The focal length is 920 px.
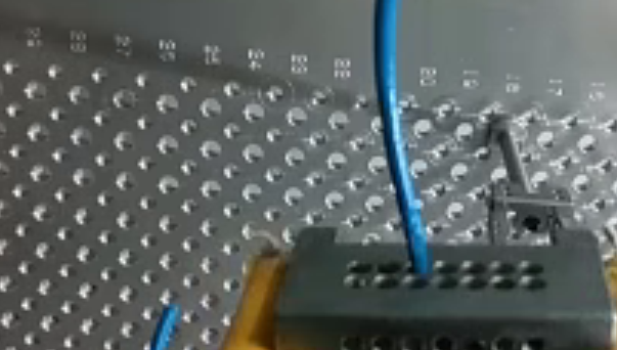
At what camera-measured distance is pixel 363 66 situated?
457mm

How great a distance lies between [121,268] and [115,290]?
0.52 inches

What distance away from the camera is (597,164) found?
0.45 meters

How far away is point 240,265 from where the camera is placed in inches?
19.51

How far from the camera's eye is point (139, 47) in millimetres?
470

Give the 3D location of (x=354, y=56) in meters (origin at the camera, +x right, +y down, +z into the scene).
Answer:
(0.023, -0.057, 0.457)

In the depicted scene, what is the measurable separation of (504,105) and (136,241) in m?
0.20

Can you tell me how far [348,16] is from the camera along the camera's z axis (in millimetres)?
451

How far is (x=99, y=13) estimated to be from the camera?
0.47 meters

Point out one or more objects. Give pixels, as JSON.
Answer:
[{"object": "grey connector", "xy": [440, 302]}]

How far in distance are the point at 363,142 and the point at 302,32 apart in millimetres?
62

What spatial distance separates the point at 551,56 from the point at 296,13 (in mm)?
124

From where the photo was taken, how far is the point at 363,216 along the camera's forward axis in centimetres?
47.8

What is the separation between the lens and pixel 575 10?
434mm

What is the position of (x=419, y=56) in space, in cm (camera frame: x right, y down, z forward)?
(5.4, -5.8, 45.2)
